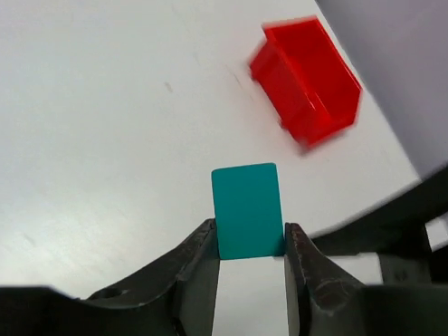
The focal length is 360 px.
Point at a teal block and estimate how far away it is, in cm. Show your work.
Position in the image: (247, 209)
Opposite edges: (243, 166), (253, 257)
Size in the image = √((253 − 243)² + (257 − 166)²) = 92 px
Actual size ≈ 3.6 cm
Depth = focal length × actual size / size in the image = 360 × 3.6 / 92 = 14.1 cm
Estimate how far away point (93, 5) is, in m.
0.466
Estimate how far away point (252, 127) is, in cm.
52.7
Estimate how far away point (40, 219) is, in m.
0.359
